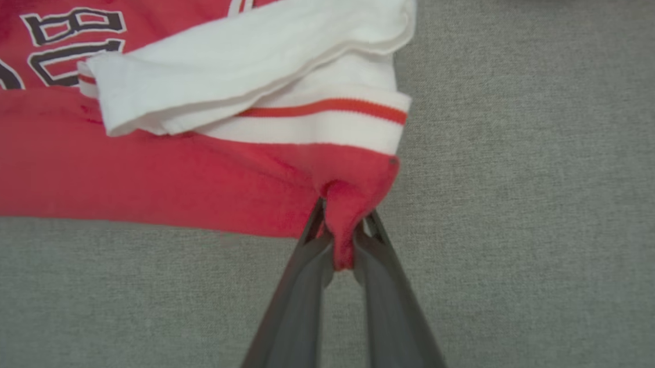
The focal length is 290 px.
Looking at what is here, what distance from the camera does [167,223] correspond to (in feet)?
0.486

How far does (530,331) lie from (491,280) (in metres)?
0.030

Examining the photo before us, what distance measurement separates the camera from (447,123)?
14.8 cm

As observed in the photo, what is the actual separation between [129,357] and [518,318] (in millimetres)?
202

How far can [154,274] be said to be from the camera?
15.3 centimetres

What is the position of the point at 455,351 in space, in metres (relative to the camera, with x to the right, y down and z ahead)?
(0.062, 0.081, 0.138)

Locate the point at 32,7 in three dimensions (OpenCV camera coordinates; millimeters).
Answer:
(-189, -113, 170)

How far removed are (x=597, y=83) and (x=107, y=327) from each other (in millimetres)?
296

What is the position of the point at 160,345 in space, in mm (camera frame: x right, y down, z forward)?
(-90, 86, 153)

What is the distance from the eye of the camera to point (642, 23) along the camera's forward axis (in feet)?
0.490

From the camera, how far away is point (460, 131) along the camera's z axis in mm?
147

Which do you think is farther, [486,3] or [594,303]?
[486,3]

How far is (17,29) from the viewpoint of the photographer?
0.170 metres

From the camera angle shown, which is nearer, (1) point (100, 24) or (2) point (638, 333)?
(2) point (638, 333)

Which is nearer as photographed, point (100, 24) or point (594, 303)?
point (594, 303)

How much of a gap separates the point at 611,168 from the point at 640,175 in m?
0.016

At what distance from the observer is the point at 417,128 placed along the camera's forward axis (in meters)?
0.149

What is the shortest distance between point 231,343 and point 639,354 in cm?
20.1

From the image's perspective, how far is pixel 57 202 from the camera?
5.84 inches

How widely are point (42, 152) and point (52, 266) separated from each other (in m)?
0.065

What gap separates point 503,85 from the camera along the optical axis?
0.149 m
